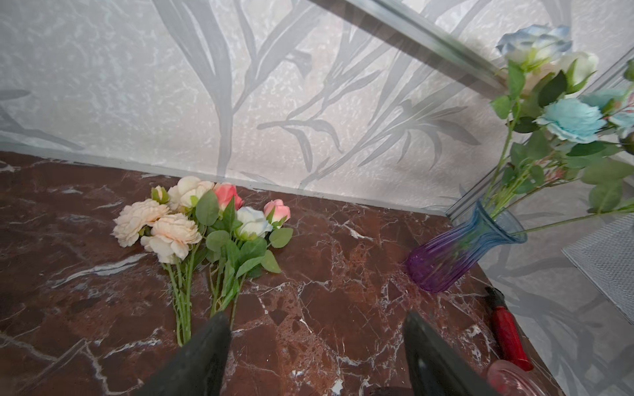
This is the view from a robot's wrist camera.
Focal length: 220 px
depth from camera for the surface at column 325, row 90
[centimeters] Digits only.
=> 44.2
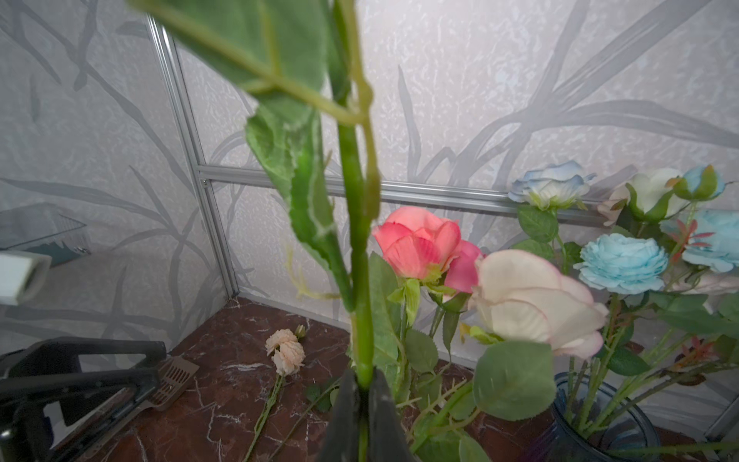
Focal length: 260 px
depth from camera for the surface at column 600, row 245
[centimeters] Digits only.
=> 29.1
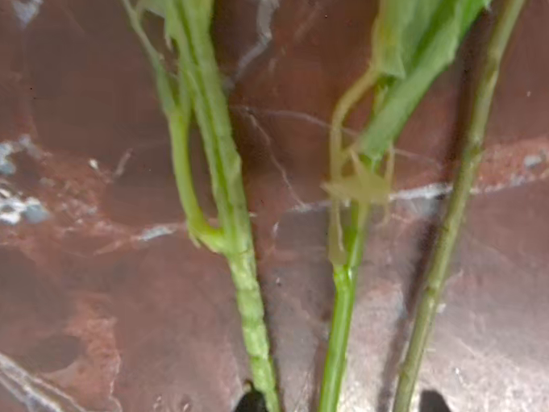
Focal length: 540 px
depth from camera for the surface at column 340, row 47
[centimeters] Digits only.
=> 12.8
